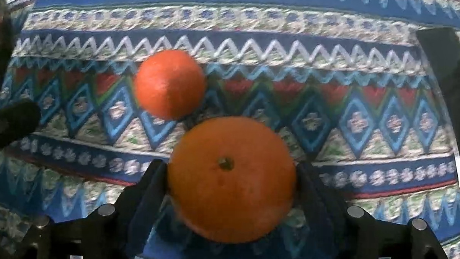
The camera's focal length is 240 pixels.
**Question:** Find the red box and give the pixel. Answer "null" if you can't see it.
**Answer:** null

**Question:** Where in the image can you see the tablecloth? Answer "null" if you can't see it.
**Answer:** 279,18

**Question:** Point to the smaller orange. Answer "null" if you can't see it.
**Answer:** 170,83

